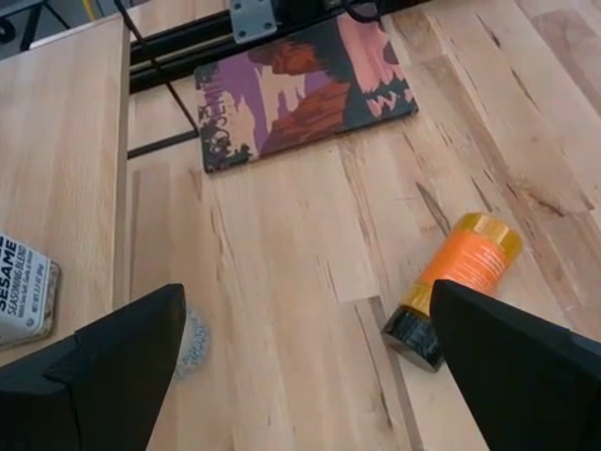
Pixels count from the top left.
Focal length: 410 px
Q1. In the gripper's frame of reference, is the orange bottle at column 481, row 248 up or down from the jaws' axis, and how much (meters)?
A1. 0.050 meters down.

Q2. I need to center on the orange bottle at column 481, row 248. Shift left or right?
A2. Right.

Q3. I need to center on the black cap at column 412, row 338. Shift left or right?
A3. Right.

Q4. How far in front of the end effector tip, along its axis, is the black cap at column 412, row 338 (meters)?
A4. Roughly 0.124 meters.

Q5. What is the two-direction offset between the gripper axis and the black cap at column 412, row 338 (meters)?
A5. 0.076 meters right and 0.099 meters down.

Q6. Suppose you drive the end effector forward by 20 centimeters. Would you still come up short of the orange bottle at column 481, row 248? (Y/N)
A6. N.

